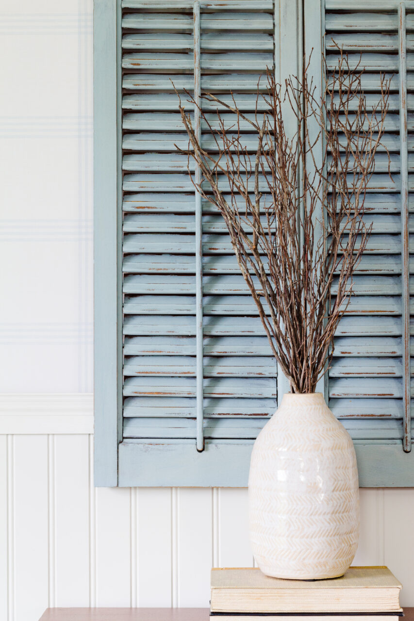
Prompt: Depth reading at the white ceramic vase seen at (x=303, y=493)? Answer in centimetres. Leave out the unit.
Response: 110

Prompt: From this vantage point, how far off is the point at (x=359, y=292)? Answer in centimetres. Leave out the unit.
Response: 128

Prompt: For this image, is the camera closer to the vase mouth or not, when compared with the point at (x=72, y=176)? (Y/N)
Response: Y

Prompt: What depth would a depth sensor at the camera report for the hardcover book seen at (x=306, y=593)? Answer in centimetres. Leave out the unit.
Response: 109

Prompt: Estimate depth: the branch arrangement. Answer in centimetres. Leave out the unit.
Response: 120

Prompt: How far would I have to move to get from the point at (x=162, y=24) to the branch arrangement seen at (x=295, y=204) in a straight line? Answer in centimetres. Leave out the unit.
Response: 35

